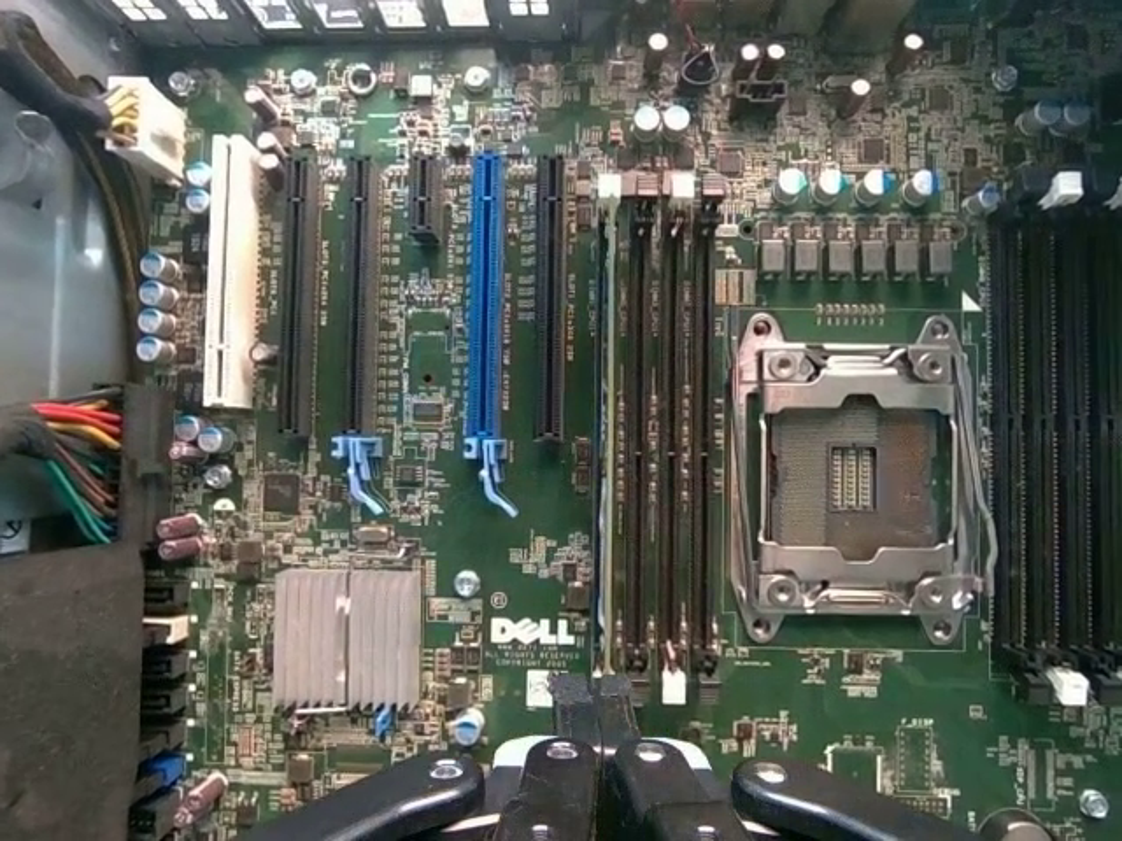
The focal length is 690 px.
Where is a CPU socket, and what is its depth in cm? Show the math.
Pixel: (854, 498)
Edge pixels: (855, 613), (857, 345)
Size in the image = √((857 - 855)² + (613 - 345)²) = 268 px
Actual size ≈ 8.3 cm
Distance from the camera = focal length × actual size / size in the image = 690 × 8.3 / 268 = 21.4 cm
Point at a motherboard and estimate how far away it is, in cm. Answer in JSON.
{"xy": [656, 358], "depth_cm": 21.9}
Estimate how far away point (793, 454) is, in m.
0.215
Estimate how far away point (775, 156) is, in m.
0.222
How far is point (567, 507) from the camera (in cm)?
22.0
